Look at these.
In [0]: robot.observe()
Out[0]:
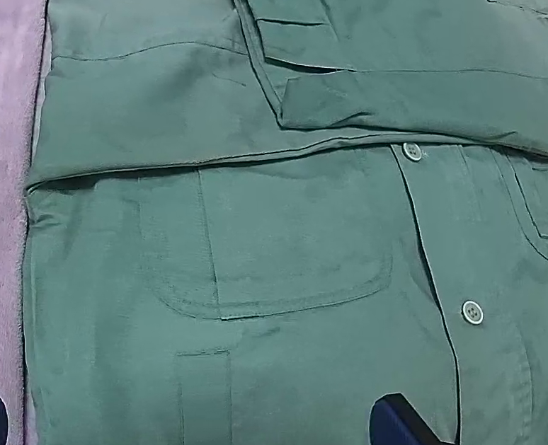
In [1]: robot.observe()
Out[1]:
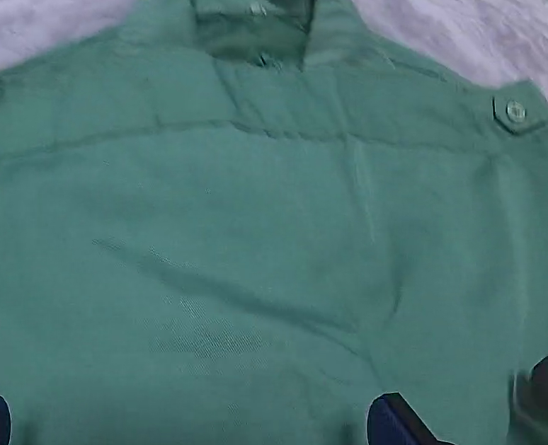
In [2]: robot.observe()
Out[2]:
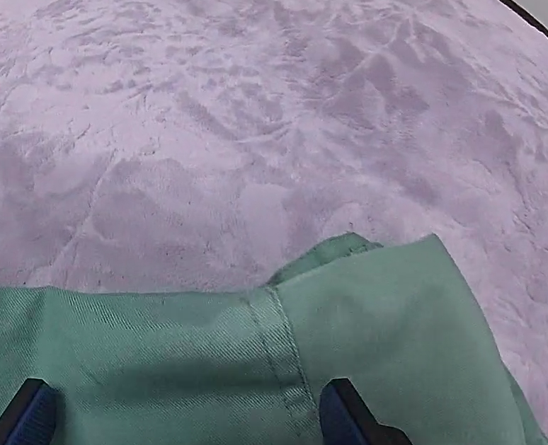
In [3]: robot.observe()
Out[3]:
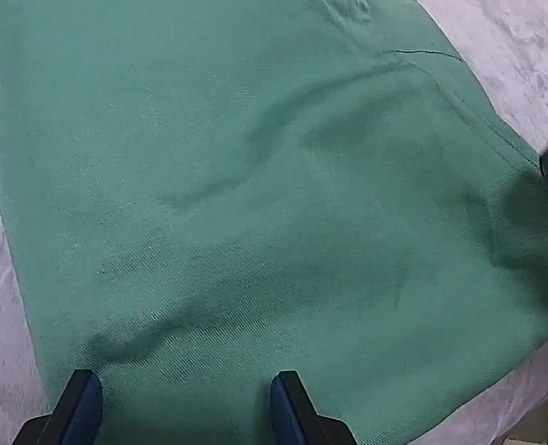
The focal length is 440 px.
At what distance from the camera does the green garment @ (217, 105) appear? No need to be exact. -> 17 cm
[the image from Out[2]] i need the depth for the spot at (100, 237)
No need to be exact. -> 15 cm
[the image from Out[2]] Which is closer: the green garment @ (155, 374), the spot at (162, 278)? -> the green garment @ (155, 374)
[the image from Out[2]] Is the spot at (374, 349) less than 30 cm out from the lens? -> yes
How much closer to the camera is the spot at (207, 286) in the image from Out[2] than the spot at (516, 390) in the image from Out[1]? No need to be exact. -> 3 cm
